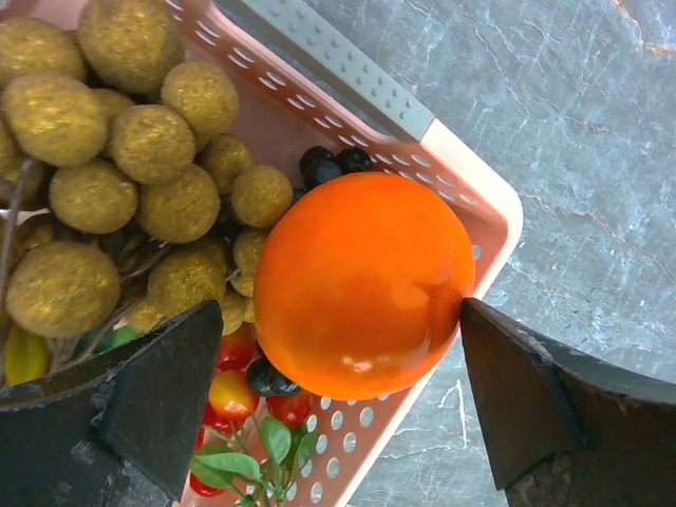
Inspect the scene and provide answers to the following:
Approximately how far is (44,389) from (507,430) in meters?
0.102

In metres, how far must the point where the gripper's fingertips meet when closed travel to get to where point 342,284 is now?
0.028

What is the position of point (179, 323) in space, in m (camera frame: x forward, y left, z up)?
(0.114, 0.046, -0.020)

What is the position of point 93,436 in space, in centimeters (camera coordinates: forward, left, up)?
(7.2, 4.4, -3.2)

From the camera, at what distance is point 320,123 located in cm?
19.2

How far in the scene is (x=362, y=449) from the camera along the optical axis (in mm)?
183

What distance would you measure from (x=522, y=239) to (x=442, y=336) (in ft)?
0.580

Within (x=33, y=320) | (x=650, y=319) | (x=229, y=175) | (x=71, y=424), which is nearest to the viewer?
(x=71, y=424)

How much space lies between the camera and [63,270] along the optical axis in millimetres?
105

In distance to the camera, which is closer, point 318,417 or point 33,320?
point 33,320

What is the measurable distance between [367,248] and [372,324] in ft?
0.075

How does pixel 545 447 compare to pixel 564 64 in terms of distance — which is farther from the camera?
pixel 564 64

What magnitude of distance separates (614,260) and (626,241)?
0.057ft

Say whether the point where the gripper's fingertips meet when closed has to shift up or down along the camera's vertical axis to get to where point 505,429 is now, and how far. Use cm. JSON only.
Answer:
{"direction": "down", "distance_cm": 2.6}

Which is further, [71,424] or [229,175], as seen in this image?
[229,175]

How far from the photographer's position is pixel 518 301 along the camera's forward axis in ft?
0.983

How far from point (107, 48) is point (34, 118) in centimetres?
2.9

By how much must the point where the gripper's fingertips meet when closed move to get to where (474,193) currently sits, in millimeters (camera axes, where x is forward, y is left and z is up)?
(10, -53, 42)

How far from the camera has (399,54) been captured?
0.216 m

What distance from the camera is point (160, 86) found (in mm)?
122

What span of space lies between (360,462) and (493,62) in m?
0.224

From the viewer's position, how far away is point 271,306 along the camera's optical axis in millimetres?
131

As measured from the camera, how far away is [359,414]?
0.628 ft

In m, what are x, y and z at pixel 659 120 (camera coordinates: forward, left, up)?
(0.294, -0.227, 0.095)

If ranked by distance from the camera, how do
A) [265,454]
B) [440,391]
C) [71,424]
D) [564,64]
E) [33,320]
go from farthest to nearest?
[440,391] > [564,64] > [265,454] > [33,320] > [71,424]

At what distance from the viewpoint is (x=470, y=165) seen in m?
0.153

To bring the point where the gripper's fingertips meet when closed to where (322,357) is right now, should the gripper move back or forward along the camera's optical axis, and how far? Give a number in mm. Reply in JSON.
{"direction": "back", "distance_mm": 23}
